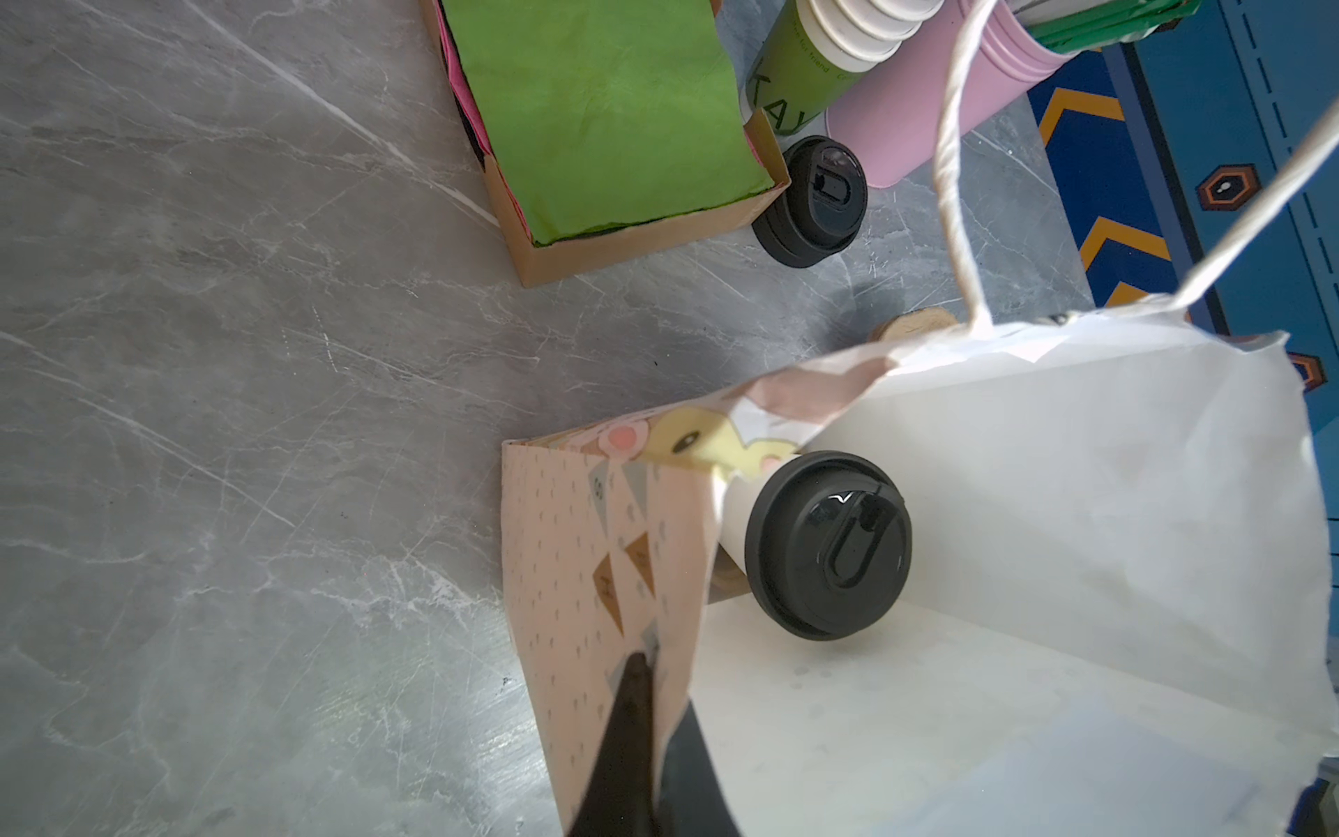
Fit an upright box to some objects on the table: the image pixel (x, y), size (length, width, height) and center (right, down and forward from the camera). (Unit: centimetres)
1. black cup lid: [823, 209], [8.4, 7.3, 5.4], [11.5, -16.4, 39.7] cm

